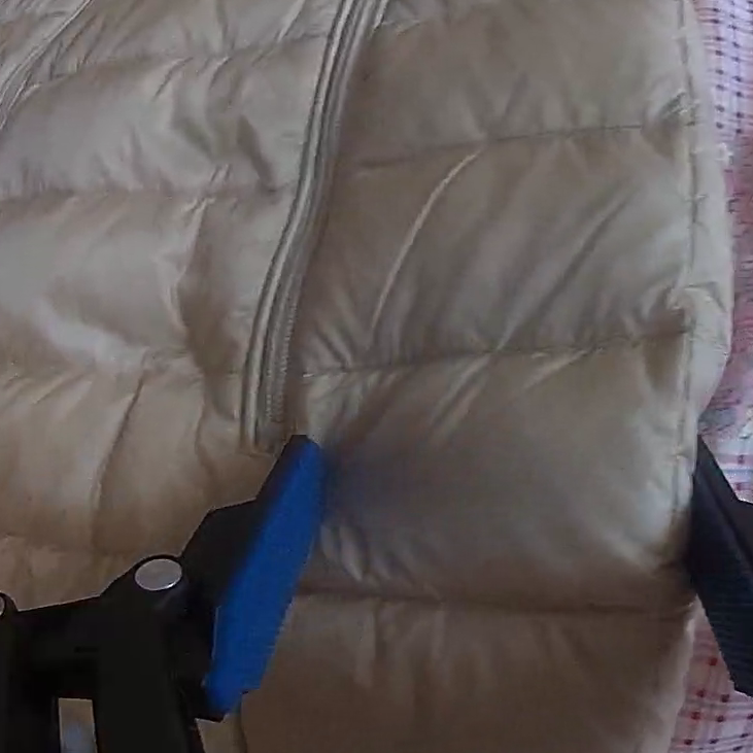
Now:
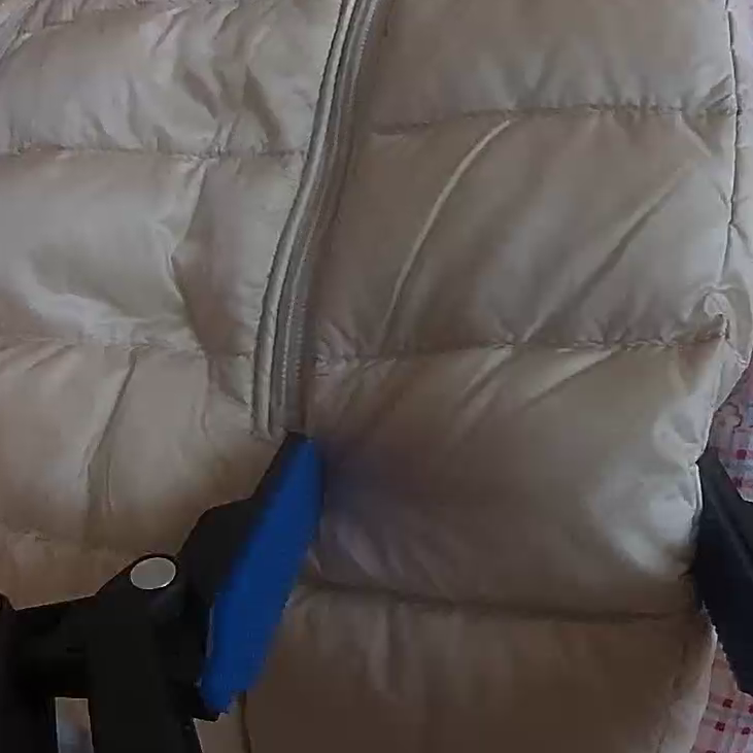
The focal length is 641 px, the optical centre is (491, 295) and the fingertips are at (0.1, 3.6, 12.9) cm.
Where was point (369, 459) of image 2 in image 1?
[359, 464]
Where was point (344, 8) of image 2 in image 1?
[327, 55]
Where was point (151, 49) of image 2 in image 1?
[151, 100]
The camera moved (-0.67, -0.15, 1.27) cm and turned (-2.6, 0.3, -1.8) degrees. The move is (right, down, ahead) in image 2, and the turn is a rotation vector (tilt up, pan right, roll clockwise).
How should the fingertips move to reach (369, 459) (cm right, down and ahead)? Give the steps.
Same point in image 1: (359, 464)
Lens distortion: too large to triangulate
Depth by eye ≈ 10.5 cm
Right of the camera ≈ -2.1 cm
Down from the camera ≈ 2.8 cm
From the fingertips = (right, down, depth) - fingertips = (-2.1, 2.8, 10.5) - (0.1, 3.6, 12.9) = (-2.2, -0.8, -2.4) cm
Between the fingers? maybe
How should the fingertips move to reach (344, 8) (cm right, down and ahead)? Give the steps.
Same point in image 1: (327, 55)
Lens distortion: too large to triangulate
Depth by eye ≈ 14.2 cm
Right of the camera ≈ -3.6 cm
Down from the camera ≈ -7.0 cm
From the fingertips = (right, down, depth) - fingertips = (-3.6, -7.0, 14.2) - (0.1, 3.6, 12.9) = (-3.7, -10.6, 1.3) cm
Between the fingers? no
